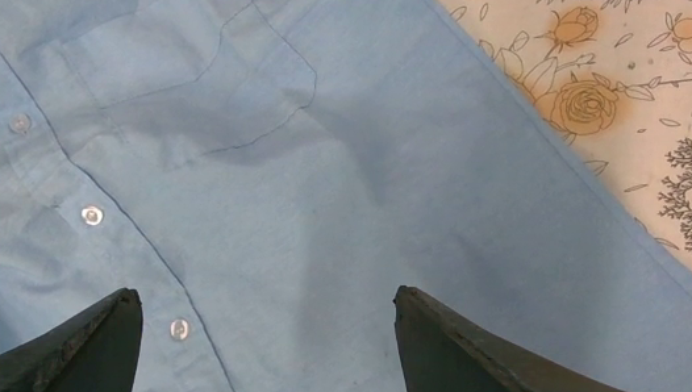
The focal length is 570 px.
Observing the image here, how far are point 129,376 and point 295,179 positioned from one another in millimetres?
164

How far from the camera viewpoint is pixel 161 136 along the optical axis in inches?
11.56

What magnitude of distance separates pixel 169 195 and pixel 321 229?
84mm

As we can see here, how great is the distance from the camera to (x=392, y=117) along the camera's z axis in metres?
0.296

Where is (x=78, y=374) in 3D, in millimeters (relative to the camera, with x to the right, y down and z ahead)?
(-48, 32, 95)

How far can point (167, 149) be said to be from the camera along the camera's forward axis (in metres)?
0.291

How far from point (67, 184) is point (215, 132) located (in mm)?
85

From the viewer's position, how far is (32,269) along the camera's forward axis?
294mm

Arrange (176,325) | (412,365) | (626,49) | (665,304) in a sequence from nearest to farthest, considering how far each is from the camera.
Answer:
(412,365) < (665,304) < (626,49) < (176,325)

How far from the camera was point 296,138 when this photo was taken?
0.960 feet

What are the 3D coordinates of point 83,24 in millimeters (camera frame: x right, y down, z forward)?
(-157, -103, 328)

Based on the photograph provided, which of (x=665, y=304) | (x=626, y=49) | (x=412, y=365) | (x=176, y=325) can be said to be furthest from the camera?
(x=176, y=325)

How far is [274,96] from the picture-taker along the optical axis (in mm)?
314

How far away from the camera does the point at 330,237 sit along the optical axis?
0.943 feet

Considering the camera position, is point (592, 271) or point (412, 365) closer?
point (412, 365)

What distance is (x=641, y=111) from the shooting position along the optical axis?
0.274m

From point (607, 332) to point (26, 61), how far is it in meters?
0.333

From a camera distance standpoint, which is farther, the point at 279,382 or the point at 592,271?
the point at 279,382

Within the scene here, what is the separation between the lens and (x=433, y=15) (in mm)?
302

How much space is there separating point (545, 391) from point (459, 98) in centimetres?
22.3

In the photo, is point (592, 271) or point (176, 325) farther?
point (176, 325)

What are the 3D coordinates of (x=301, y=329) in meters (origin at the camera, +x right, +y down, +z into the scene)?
(-0.023, 0.069, 0.290)

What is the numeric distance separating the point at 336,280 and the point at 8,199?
184 mm
